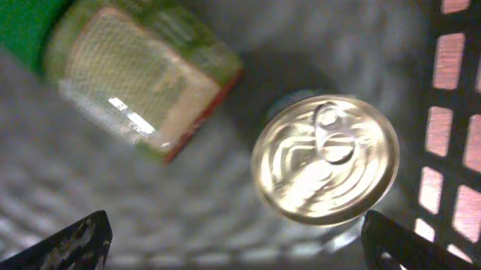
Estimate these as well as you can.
how far ahead along the gripper direction is the can near (325,160)

around 3.7 cm

Should you shift left or right to be lined up with the can near (325,160)?

right

Tell me whether the can near (325,160) is above or below the gripper axis in the wrist view, and how far.

0.7 cm up

